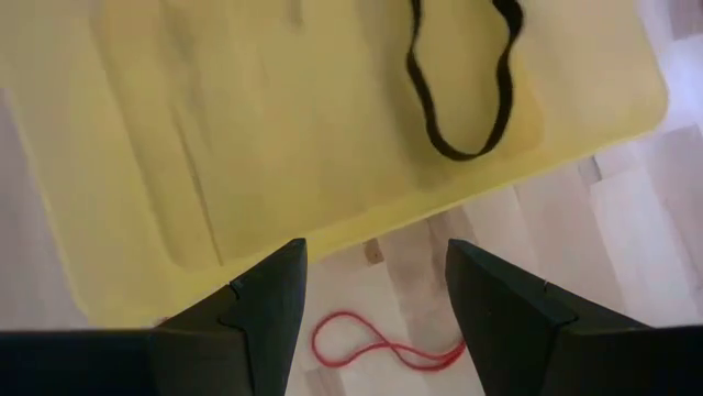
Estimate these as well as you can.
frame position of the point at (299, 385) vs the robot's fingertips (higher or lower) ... Lower.
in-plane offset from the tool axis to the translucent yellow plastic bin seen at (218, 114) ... 9 centimeters to the left; 3 centimeters up.
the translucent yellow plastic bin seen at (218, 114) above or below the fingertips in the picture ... Above.
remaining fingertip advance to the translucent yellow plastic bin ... 11 centimeters.
